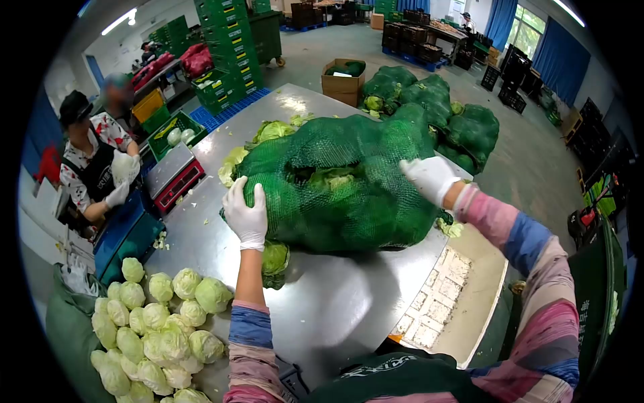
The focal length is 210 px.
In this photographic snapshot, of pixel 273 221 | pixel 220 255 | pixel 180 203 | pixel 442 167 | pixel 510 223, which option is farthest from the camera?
pixel 180 203

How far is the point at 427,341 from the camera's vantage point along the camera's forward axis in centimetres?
85.2

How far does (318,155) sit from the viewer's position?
460 millimetres

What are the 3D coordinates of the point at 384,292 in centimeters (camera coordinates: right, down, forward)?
(20.1, 32.2, 69.4)

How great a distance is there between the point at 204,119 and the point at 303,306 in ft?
8.659

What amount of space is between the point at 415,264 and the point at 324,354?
42.4 cm

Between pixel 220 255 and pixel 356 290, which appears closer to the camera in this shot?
pixel 356 290

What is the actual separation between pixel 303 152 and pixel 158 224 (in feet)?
2.639

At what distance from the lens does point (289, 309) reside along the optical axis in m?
0.579

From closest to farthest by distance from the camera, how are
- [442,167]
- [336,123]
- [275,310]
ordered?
[442,167] < [336,123] < [275,310]

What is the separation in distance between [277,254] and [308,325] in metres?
0.244

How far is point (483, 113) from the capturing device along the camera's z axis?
1233 millimetres

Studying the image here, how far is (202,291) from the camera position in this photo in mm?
494

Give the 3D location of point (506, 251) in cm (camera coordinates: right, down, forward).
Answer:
(27.8, 7.3, 23.0)

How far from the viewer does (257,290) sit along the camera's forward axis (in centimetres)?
33.9

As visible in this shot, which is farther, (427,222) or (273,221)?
(427,222)

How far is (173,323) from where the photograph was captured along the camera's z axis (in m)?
0.425

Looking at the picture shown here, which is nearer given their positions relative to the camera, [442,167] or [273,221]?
[442,167]

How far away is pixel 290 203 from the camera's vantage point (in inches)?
16.83

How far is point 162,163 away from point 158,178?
0.120 metres

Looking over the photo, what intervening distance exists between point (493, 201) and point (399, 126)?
0.376m

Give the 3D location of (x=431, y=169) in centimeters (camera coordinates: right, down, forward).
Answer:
(17.6, -6.3, 32.6)

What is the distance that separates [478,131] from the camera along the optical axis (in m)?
1.214
